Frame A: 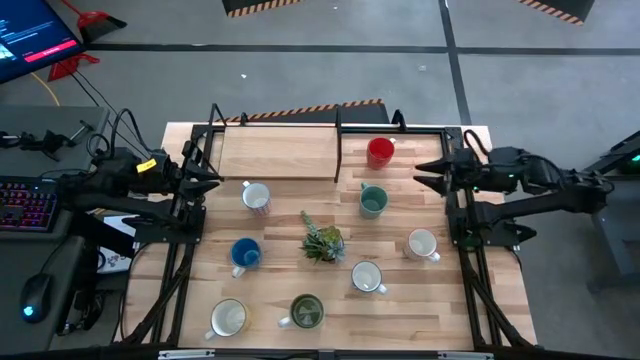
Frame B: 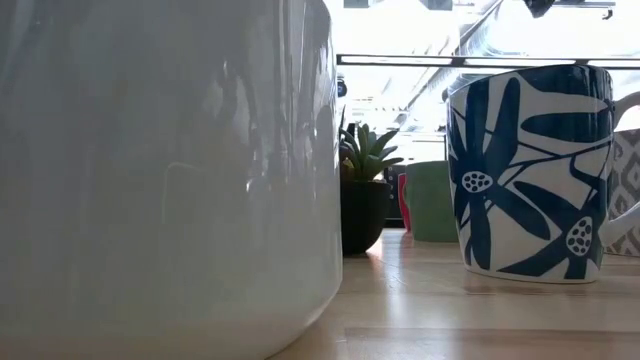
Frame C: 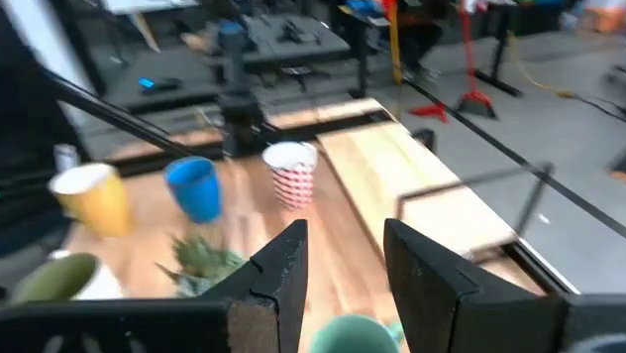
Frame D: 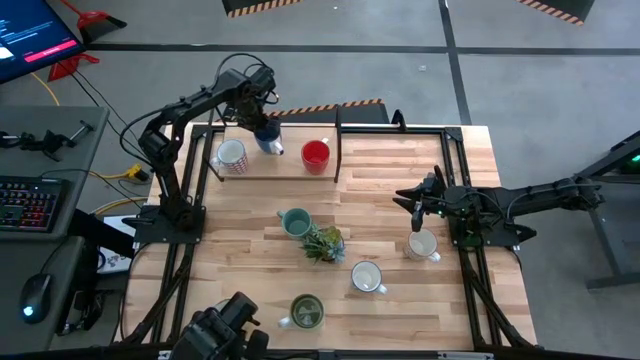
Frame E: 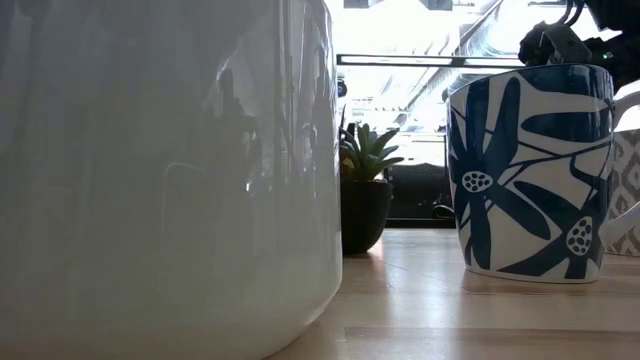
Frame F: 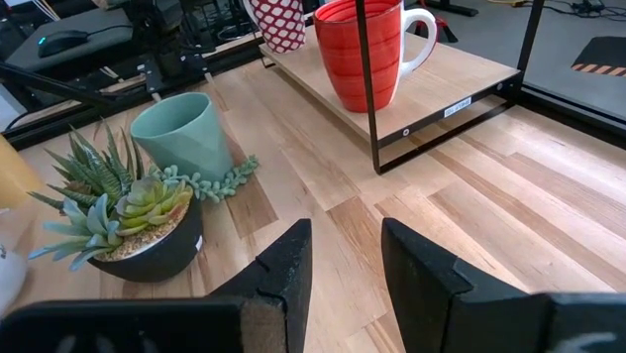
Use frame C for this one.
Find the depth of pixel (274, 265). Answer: approx. 0.07 m
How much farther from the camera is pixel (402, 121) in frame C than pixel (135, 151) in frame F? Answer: 2.43 m
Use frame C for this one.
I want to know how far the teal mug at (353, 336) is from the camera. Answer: approx. 0.35 m
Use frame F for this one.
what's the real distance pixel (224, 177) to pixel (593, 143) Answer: approx. 0.39 m
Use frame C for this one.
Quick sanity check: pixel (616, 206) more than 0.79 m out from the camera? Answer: yes
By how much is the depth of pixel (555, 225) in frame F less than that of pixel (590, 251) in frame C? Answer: 1.27 m
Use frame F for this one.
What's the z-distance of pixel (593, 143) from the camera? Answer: approx. 0.31 m
